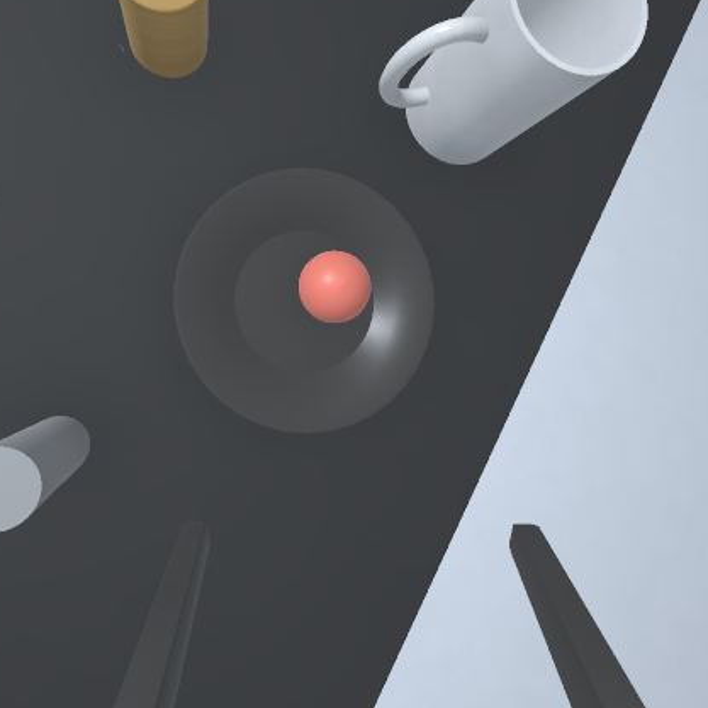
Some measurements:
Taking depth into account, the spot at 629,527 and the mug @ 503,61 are 1196 mm apart.
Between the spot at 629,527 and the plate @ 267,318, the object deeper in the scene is the spot at 629,527.
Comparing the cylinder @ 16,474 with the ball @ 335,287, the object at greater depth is the ball.
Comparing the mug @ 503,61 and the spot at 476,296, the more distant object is the spot at 476,296.
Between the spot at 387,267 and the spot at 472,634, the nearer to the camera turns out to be the spot at 387,267.
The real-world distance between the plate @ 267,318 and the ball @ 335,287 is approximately 51 mm.
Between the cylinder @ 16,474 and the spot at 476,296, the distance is 264 mm.
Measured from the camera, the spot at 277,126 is 293 mm away.
